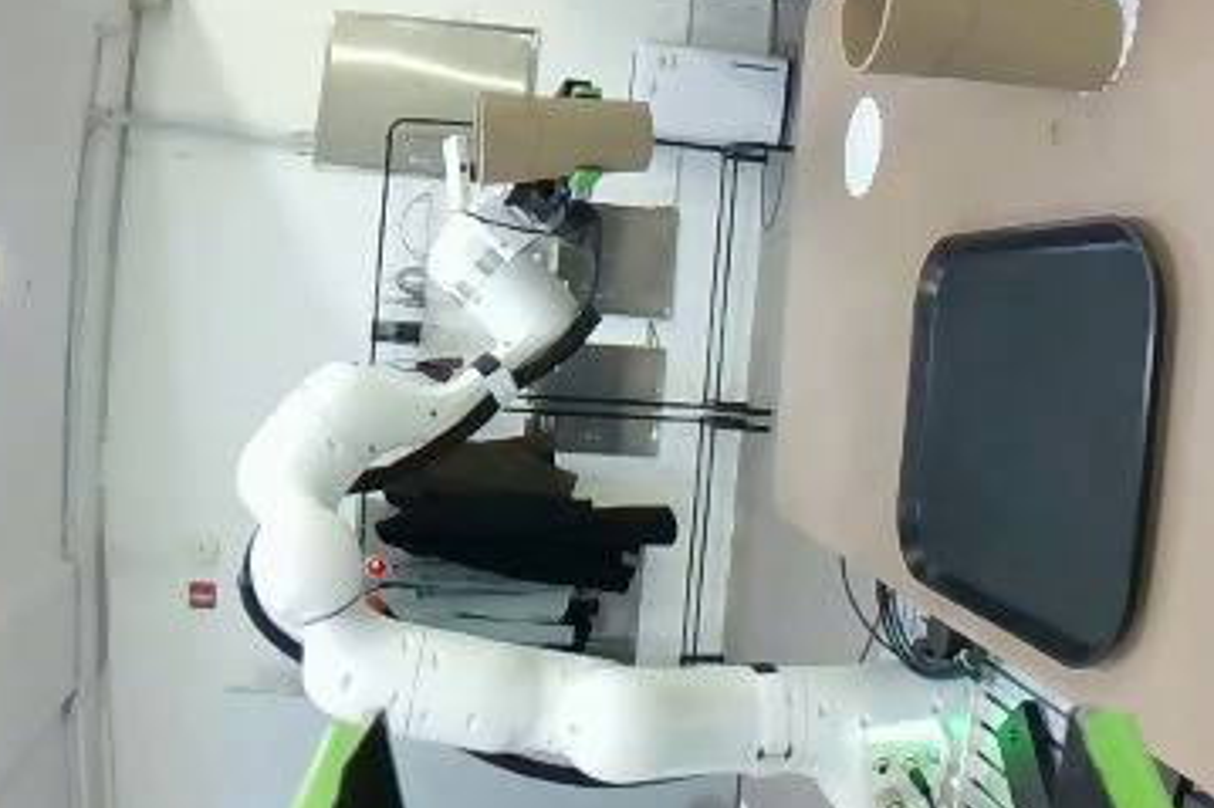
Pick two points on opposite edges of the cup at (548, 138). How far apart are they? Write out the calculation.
Actual size ≈ 16.6 cm
Opposite edges: (475, 138), (650, 138)
Size in the image = 650 - 475 = 175 px
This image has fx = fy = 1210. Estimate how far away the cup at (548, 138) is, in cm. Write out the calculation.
Depth = focal length × actual size / size in the image = 1210 × 16.6 / 175 = 114.8 cm
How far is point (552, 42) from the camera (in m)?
4.62
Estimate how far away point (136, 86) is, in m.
4.45
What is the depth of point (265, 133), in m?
4.52
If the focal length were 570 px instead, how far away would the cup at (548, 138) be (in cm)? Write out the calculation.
Depth = focal length × actual size / size in the image = 570 × 16.6 / 175 = 54.1 cm
